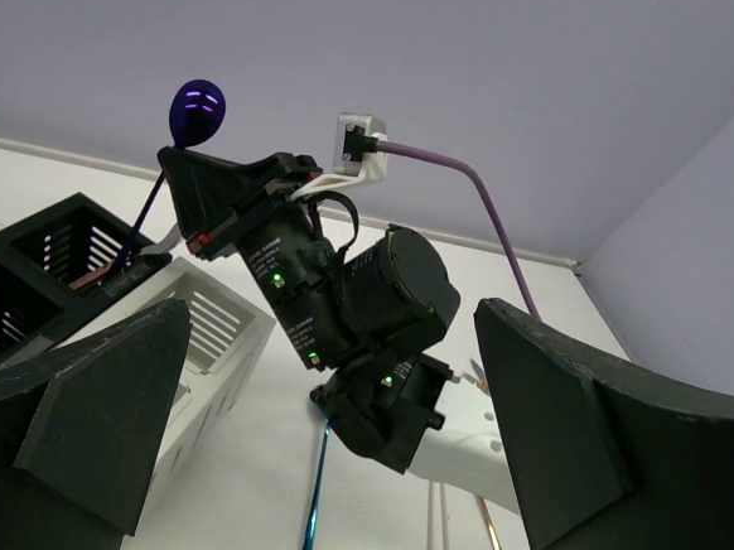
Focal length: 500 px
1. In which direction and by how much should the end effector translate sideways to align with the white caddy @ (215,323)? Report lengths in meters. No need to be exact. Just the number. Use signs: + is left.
+0.12
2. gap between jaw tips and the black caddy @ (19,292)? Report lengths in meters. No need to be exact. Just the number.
0.34
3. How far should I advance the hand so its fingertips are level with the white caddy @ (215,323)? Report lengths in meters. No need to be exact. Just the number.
0.15
